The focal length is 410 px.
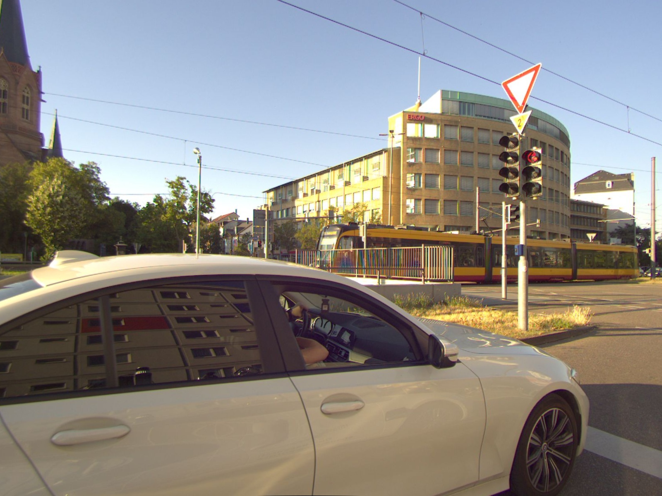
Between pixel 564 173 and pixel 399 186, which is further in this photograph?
pixel 564 173

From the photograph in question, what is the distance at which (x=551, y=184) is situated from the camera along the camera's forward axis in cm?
7106

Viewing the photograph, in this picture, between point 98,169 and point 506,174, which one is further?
point 98,169

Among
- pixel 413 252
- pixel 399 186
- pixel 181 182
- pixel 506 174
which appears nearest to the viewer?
pixel 506 174

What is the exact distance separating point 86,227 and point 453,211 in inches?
2089

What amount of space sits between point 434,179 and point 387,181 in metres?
11.3

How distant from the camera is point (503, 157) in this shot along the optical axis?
299 inches

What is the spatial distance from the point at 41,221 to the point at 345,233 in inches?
833

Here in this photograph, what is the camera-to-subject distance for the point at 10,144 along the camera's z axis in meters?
70.6

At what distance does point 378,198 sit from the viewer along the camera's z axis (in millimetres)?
68606

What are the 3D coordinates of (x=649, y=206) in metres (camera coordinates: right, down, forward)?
(29.68, -3.75, 39.56)

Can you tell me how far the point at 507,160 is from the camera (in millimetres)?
7534

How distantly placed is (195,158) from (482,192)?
41.8 m

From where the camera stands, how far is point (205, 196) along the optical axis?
54984 mm

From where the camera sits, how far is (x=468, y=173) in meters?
60.8

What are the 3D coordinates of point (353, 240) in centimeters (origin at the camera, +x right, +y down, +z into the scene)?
(123, -41, 2268)

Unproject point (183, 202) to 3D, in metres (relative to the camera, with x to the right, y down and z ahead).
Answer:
(-19.40, -5.69, 52.59)

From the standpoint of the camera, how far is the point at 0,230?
53021 millimetres

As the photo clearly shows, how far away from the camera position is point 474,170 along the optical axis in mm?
61051

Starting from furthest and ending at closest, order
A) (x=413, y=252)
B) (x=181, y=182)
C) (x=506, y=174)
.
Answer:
(x=181, y=182) → (x=413, y=252) → (x=506, y=174)

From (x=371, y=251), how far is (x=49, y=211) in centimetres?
2413

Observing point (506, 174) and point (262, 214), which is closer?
point (506, 174)

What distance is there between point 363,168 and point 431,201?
18647mm
